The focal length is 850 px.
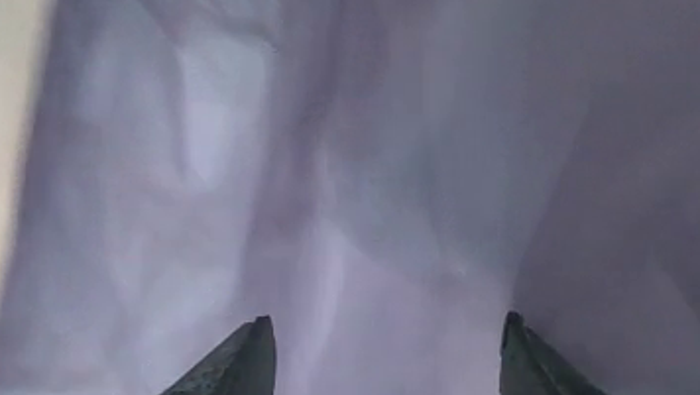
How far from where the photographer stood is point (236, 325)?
0.672 feet

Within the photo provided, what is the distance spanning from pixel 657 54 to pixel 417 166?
4.8cm

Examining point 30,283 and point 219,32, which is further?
point 30,283

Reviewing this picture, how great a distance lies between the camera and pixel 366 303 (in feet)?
0.587

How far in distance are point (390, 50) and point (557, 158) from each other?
0.123 ft

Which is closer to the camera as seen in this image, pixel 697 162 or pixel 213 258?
pixel 697 162

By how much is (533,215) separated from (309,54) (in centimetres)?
5.3

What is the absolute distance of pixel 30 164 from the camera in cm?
20.1

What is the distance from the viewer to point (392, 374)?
184 mm

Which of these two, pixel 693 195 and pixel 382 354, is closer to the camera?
pixel 693 195

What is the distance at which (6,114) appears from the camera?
6.90 inches

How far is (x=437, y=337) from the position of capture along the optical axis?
17.7 cm

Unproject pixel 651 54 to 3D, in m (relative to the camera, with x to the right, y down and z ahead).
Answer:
(0.054, -0.026, 0.150)

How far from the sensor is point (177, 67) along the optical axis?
7.02 inches

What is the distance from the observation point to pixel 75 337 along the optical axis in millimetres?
218

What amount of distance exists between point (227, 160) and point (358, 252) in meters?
0.036

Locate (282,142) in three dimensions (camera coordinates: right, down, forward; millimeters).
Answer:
(-14, -11, 174)

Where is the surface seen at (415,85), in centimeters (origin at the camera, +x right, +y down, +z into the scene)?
(1.2, -2.0, 15.7)

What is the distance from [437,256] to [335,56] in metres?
0.044

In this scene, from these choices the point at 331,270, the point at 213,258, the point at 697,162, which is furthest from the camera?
the point at 213,258

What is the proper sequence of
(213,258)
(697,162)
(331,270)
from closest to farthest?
1. (697,162)
2. (331,270)
3. (213,258)

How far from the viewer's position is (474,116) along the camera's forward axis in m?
0.157

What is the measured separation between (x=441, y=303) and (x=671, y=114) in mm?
58
